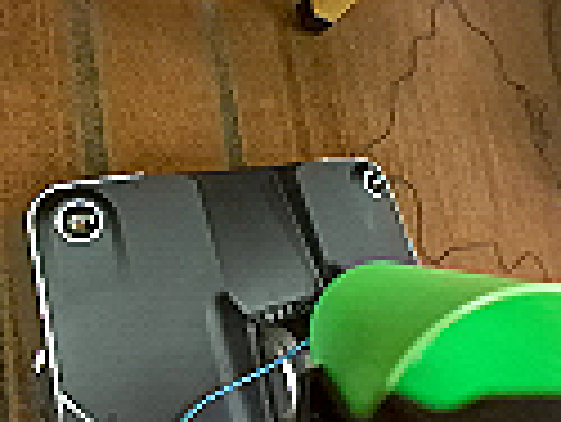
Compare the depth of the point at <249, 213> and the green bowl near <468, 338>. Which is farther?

the point at <249, 213>

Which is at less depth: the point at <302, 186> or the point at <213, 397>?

the point at <213, 397>

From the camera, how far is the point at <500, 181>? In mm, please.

1716 mm

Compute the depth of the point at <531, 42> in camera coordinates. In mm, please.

2232 mm

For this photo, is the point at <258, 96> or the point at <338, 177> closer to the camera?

the point at <338, 177>

